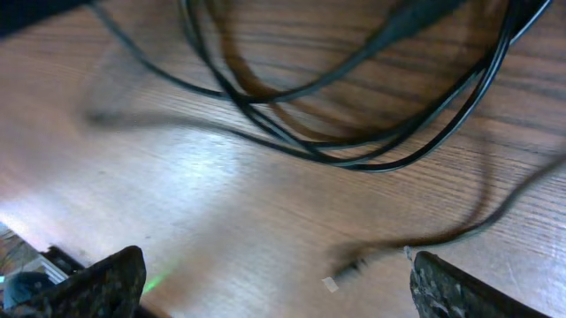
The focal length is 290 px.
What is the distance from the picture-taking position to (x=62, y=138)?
29.5 centimetres

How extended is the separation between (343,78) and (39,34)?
0.269 metres

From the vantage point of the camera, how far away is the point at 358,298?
0.172 m

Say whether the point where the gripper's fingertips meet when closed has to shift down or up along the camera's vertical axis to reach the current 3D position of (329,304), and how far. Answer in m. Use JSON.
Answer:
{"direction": "down", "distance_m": 0.061}

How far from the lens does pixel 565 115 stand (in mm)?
94

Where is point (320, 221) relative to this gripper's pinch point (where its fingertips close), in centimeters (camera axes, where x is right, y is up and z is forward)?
(2.3, -0.1, 6.9)

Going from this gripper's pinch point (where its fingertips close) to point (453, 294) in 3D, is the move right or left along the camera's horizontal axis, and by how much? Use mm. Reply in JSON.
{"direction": "right", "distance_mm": 44}

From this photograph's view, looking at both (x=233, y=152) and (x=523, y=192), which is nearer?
(x=523, y=192)

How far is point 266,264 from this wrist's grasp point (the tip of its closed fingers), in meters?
0.117

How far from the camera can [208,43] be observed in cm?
15.7

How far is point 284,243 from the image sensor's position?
0.186 m

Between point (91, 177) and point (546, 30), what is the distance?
0.351 m

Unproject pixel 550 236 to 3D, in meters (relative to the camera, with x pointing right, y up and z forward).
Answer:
(0.104, -0.030, 0.109)

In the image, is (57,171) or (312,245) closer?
(312,245)

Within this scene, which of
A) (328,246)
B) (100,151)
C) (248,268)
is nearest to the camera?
(328,246)

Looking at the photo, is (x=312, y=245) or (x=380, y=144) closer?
(x=380, y=144)

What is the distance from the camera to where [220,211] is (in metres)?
0.207

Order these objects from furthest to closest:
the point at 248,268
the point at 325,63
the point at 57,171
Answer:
1. the point at 57,171
2. the point at 248,268
3. the point at 325,63

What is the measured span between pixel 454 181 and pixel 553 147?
0.033 m

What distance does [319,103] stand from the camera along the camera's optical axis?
0.450ft

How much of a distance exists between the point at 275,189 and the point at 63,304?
0.394 ft

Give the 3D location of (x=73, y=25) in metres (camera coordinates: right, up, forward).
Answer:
(-0.154, 0.099, 0.212)

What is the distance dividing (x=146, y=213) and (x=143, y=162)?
0.058m

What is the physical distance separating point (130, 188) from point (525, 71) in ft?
0.923

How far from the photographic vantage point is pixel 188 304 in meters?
0.291

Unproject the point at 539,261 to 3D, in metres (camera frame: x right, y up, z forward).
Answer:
(0.104, -0.042, 0.115)

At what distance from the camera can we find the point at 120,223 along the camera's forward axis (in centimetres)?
30.0
